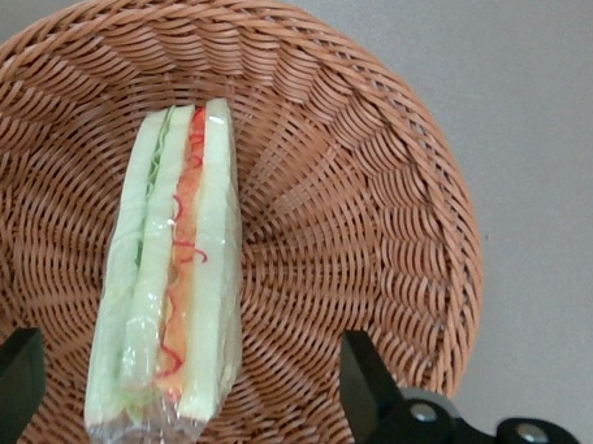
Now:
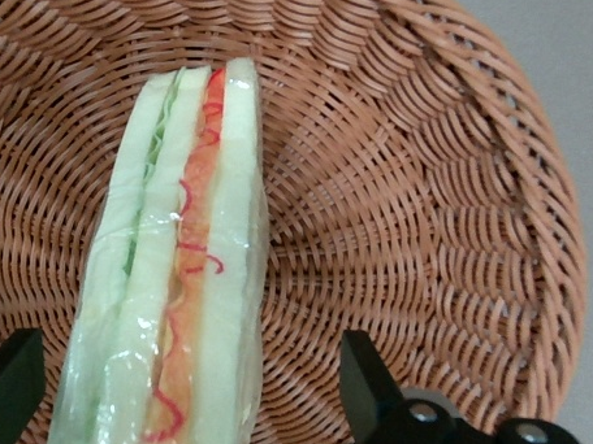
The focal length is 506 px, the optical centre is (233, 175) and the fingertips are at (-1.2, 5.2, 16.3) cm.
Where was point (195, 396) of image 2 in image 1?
[189, 347]
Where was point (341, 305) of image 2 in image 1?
[304, 289]
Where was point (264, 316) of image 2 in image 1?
[244, 300]
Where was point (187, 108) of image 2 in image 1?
[177, 139]
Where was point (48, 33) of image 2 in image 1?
[67, 82]
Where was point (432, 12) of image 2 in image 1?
[357, 64]
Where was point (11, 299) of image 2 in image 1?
[38, 295]
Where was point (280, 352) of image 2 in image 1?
[258, 329]
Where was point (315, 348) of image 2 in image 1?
[286, 324]
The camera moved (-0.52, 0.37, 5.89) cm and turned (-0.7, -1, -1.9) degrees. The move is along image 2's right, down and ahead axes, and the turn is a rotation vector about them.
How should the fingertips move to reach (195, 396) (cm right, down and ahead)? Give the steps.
In image 1: (189, 347)
Lens distortion: small
Without the rotation = (189, 347) rotated by (0.7, 1, 1.9) degrees = (193, 338)
Disparity in y = 338 − 396 = -58 px
Pixels from centre = 338 − 175 = 163 px
Depth = (focal length × move down − pixels from centre × move ahead) / disparity = (506 × 0.37 − 163 × 5.89) / (-58) = (187.22 − 960.07) / (-58) = -772.85 / (-58) = 13.3 cm
Right of the camera = (x − centre x) × depth / focal length = (195 − 233) × 13.3 / 506 = -1.0 cm
Down from the camera = (y − centre y) × depth / focal length = (396 − 175) × 13.3 / 506 = 5.8 cm
Offset = (right, down, depth) − fingertips = (-1.0, 5.8, 13.3) − (-1.2, 5.2, 16.3) = (0.2, 0.6, -3.0) cm
Would the fingertips close on that exact spot? maybe
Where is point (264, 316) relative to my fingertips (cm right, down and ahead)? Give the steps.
In image 1: (244, 300)
Lens distortion: small
Without the rotation = (244, 300) rotated by (0.7, 1, 1.9) degrees = (249, 294)
Disparity in y = 294 − 316 = -22 px
Pixels from centre = 294 − 175 = 119 px
Depth = (focal length × move down − pixels from centre × move ahead) / disparity = (506 × 0.37 − 119 × 5.89) / (-22) = (187.22 − 700.91) / (-22) = -513.69 / (-22) = 23.3 cm
Right of the camera = (x − centre x) × depth / focal length = (264 − 233) × 23.3 / 506 = 1.4 cm
Down from the camera = (y − centre y) × depth / focal length = (316 − 175) × 23.3 / 506 = 6.5 cm
Offset = (right, down, depth) − fingertips = (1.4, 6.5, 23.3) − (-1.2, 5.2, 16.3) = (2.6, 1.3, 7.0) cm
Would the fingertips close on that exact spot? no
